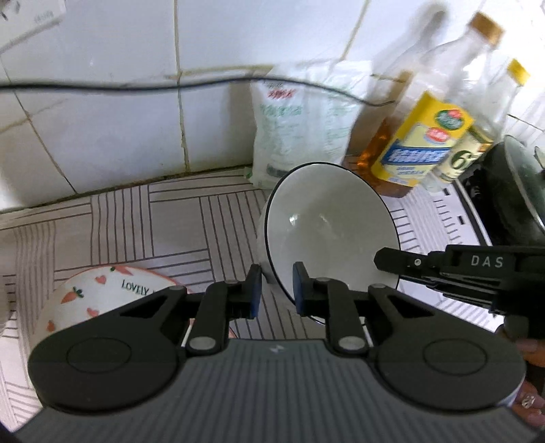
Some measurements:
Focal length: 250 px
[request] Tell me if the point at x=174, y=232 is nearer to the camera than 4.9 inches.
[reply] no
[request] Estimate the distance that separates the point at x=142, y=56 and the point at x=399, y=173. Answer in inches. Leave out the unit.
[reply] 11.1
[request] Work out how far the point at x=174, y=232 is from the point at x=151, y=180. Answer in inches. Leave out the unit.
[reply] 2.9
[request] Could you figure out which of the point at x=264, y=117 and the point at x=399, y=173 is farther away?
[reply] point at x=399, y=173
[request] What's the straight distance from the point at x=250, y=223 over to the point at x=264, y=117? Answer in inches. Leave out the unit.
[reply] 4.1
